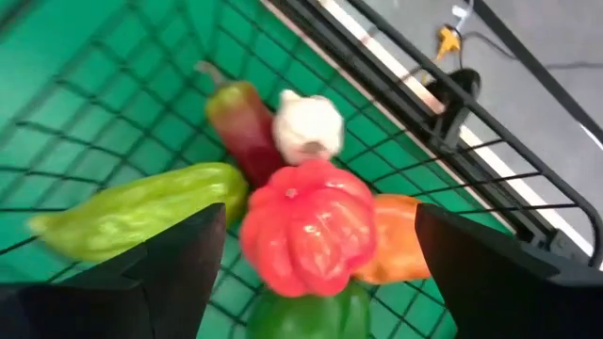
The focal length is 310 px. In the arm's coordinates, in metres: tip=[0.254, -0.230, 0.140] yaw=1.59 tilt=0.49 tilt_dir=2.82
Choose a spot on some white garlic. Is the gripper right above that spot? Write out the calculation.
White garlic: pixel (308, 127)
Spot straight below the gripper: (307, 214)
Gap right in the picture ≈ 0.009 m
Gap up in the picture ≈ 0.052 m
Picture right, in the arm's axes = (cos(yaw), sin(yaw)) = (cos(1.59), sin(1.59)) = (-0.019, 1.000)
Picture up, in the arm's axes = (-sin(yaw), cos(yaw)) = (-1.000, -0.019)
Move = gap right * picture right + gap up * picture up = 0.009 * (-0.019, 1.000) + 0.052 * (-1.000, -0.019) = (-0.052, 0.008) m
Goal = tip + move = (0.254, -0.230) + (-0.052, 0.008) = (0.202, -0.222) m
Length of the move = sqrt((-0.052)^2 + 0.008^2) = 0.053 m
Lined up (within 0.02 m)? 0.053 >= 0.02, so no
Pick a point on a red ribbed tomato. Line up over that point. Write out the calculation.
Red ribbed tomato: pixel (306, 226)
Spot straight below the gripper: (307, 214)
Gap right in the picture ≈ -0.001 m
Gap up in the picture ≈ -0.006 m
Picture right, in the arm's axes = (cos(yaw), sin(yaw)) = (cos(1.59), sin(1.59)) = (-0.019, 1.000)
Picture up, in the arm's axes = (-sin(yaw), cos(yaw)) = (-1.000, -0.019)
Move = gap right * picture right + gap up * picture up = -0.001 * (-0.019, 1.000) + (-0.006) * (-1.000, -0.019) = (0.006, -0.001) m
Goal = tip + move = (0.254, -0.230) + (0.006, -0.001) = (0.260, -0.231) m
Length of the move = sqrt(0.006^2 + (-0.001)^2) = 0.006 m
Already lined up (within 0.02 m)? 0.006 < 0.02, so yes
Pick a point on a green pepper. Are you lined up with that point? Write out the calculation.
Green pepper: pixel (311, 315)
Spot straight below the gripper: (307, 214)
Gap right in the picture ≈ 0.013 m
Gap up in the picture ≈ -0.066 m
Picture right, in the arm's axes = (cos(yaw), sin(yaw)) = (cos(1.59), sin(1.59)) = (-0.019, 1.000)
Picture up, in the arm's axes = (-sin(yaw), cos(yaw)) = (-1.000, -0.019)
Move = gap right * picture right + gap up * picture up = 0.013 * (-0.019, 1.000) + (-0.066) * (-1.000, -0.019) = (0.066, 0.014) m
Goal = tip + move = (0.254, -0.230) + (0.066, 0.014) = (0.320, -0.216) m
Length of the move = sqrt(0.066^2 + 0.014^2) = 0.067 m
Lined up (within 0.02 m)? 0.067 >= 0.02, so no
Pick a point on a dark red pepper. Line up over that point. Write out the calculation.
Dark red pepper: pixel (239, 127)
Spot straight below the gripper: (307, 214)
Gap right in the picture ≈ -0.035 m
Gap up in the picture ≈ 0.056 m
Picture right, in the arm's axes = (cos(yaw), sin(yaw)) = (cos(1.59), sin(1.59)) = (-0.019, 1.000)
Picture up, in the arm's axes = (-sin(yaw), cos(yaw)) = (-1.000, -0.019)
Move = gap right * picture right + gap up * picture up = -0.035 * (-0.019, 1.000) + 0.056 * (-1.000, -0.019) = (-0.055, -0.036) m
Goal = tip + move = (0.254, -0.230) + (-0.055, -0.036) = (0.199, -0.266) m
Length of the move = sqrt((-0.055)^2 + (-0.036)^2) = 0.066 m
Already lined up (within 0.02 m)? 0.066 >= 0.02, so no
